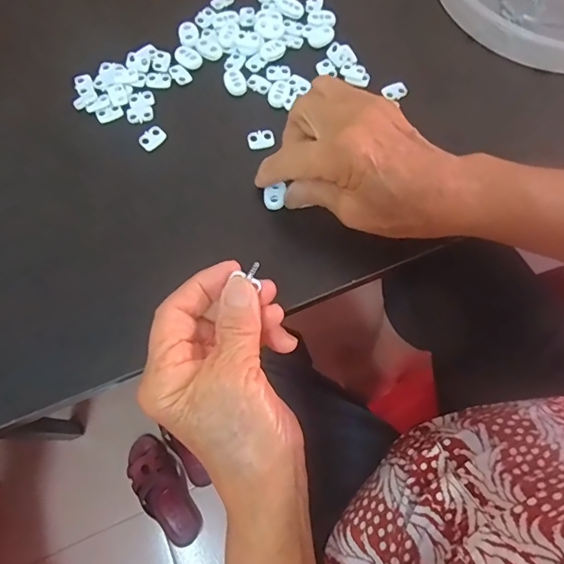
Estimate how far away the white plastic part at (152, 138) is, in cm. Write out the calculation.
Edge pixels: (142, 148), (161, 129)
Actual size ≈ 1.9 cm
Apparent size = √((161 − 142)² + (148 − 129)²) = 27 px
Focal length ≈ 450 px
Depth = focal length × actual size ÷ apparent size = 450 × 1.9 ÷ 27 = 31.7 cm
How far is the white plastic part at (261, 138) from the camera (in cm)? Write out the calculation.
Edge pixels: (246, 140), (275, 140)
Actual size ≈ 2.1 cm
Apparent size = 275 − 246 = 29 px
Depth = focal length × actual size ÷ apparent size = 450 × 2.1 ÷ 29 = 32.6 cm
